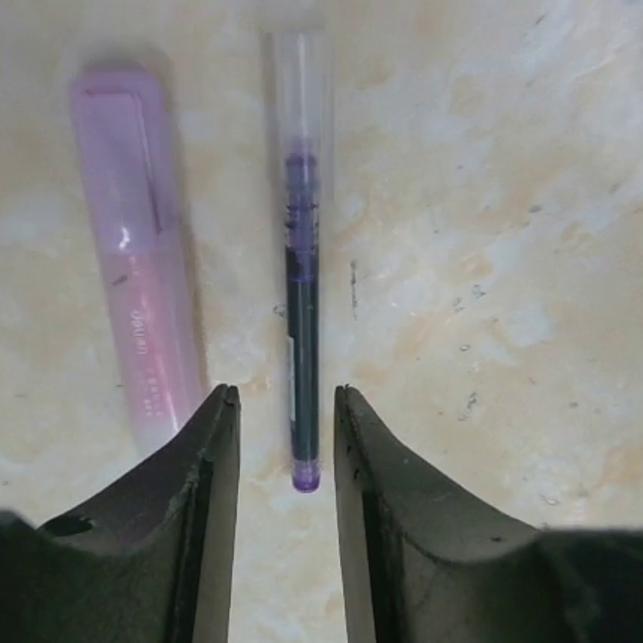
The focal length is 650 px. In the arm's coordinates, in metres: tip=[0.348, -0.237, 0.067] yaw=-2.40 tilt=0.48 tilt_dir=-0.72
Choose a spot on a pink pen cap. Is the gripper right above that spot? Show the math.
Pink pen cap: pixel (116, 96)
Going straight down, the gripper lands at: (296, 325)
Offset right in the image ≈ -0.043 m
Offset up in the image ≈ 0.065 m
Image right, in the arm's axes = (cos(yaw), sin(yaw)) = (cos(-2.40), sin(-2.40)) = (-0.737, -0.675)
Image up, in the arm's axes = (-sin(yaw), cos(yaw)) = (0.675, -0.737)
Move = offset right · image right + offset up · image up = -0.043 · (-0.737, -0.675) + 0.065 · (0.675, -0.737) = (0.076, -0.019) m
Goal = tip + move = (0.348, -0.237) + (0.076, -0.019) = (0.424, -0.256) m
Distance to move = √(0.076² + (-0.019)²) = 0.078 m
Lined up (within 0.02 m)? 0.078 ≥ 0.02, so no
